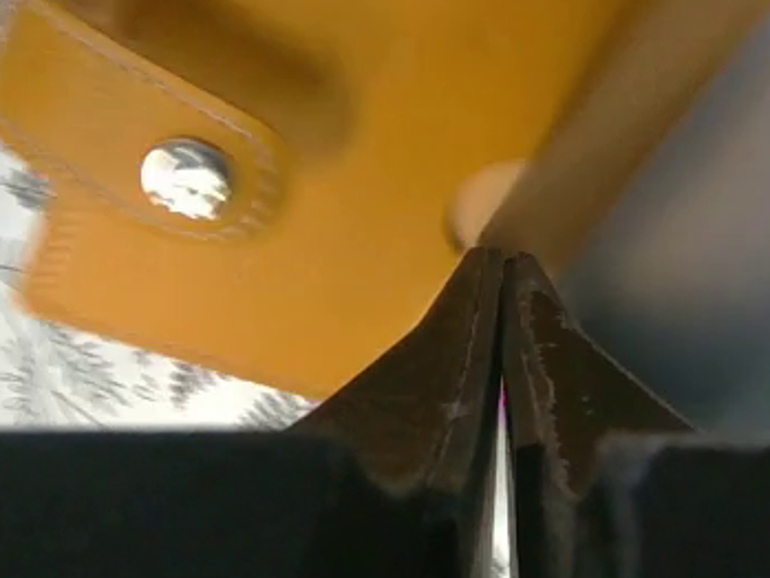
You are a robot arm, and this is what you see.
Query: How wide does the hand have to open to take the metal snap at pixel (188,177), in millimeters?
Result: about 11 millimeters
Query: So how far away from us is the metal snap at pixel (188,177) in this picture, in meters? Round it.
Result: about 0.11 meters
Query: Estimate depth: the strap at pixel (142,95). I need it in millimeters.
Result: about 110 millimeters
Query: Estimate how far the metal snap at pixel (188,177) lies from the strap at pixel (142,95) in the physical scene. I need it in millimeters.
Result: about 11 millimeters
